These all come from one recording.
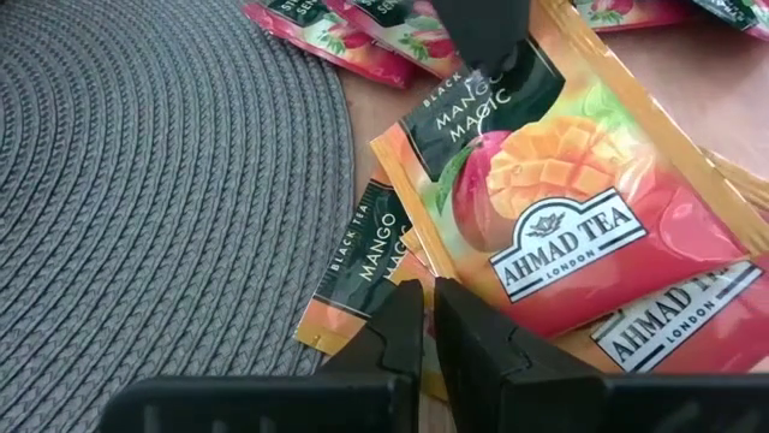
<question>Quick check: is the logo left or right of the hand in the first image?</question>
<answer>Right.</answer>
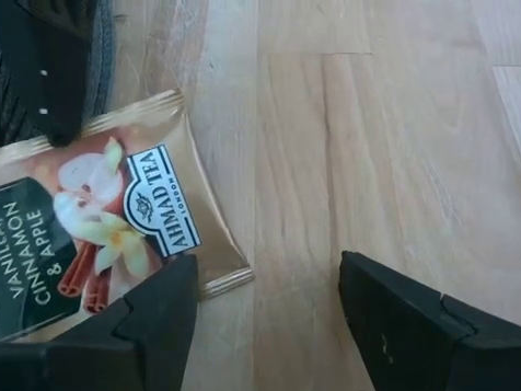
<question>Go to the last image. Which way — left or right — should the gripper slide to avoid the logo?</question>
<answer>Right.</answer>
